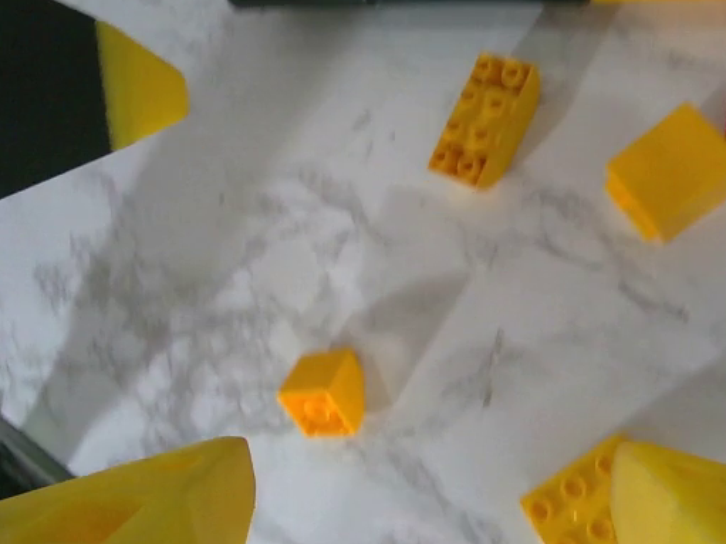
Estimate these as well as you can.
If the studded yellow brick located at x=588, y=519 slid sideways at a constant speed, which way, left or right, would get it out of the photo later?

Left.

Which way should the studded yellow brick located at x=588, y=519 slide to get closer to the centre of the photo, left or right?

Left.

